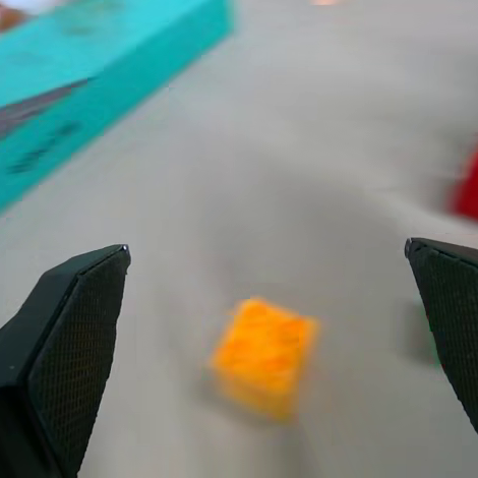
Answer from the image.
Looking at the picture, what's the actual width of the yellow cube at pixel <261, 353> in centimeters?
3.3 centimetres

